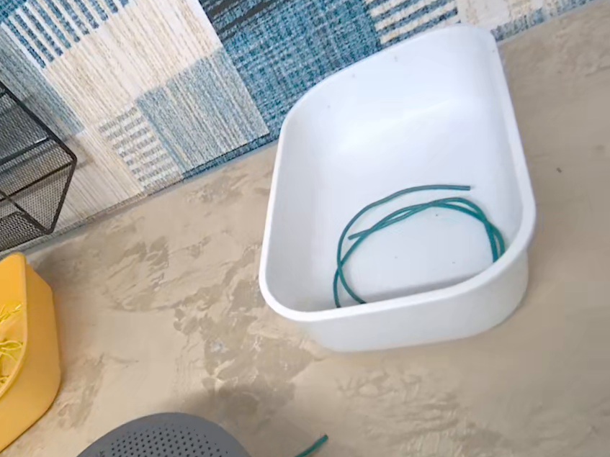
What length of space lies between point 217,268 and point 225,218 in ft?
0.213

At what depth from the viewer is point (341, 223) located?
0.439m

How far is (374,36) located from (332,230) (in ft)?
0.692

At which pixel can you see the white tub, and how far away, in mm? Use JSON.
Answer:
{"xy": [388, 323], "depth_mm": 304}

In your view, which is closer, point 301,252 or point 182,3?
point 301,252

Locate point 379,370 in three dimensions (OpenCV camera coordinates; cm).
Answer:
(4.7, 9.1, 33.9)

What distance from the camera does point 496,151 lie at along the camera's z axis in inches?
15.92

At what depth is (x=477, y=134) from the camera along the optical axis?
17.05 inches

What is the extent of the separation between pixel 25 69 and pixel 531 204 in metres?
0.550

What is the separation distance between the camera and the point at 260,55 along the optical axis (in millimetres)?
551

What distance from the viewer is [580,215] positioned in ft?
1.181

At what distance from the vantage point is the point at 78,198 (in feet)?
2.249

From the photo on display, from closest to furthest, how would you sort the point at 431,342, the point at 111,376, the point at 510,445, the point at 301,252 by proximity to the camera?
the point at 510,445 < the point at 431,342 < the point at 301,252 < the point at 111,376

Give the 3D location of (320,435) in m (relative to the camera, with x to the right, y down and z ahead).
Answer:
(0.009, 0.131, 0.325)

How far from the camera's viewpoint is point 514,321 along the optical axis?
1.079ft

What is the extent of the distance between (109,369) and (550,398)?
36.4 centimetres

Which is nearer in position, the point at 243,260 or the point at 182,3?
the point at 243,260

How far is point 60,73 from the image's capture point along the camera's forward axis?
1.839 ft
